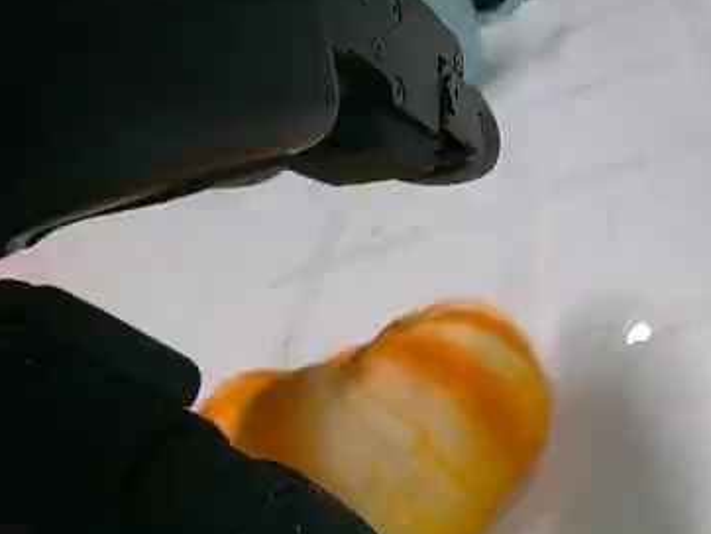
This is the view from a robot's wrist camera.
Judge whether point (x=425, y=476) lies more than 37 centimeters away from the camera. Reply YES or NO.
NO
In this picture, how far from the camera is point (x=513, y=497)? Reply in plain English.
The camera is 19.3 centimeters from point (x=513, y=497).
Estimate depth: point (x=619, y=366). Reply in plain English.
21.6 centimeters or so.
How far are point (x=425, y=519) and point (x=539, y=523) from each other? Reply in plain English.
They're about 3.6 centimeters apart.
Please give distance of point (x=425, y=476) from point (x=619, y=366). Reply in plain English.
Around 7.9 centimeters.
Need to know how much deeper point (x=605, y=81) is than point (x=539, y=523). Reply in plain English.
Something like 19.3 centimeters.
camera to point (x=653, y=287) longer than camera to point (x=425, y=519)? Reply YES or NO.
YES
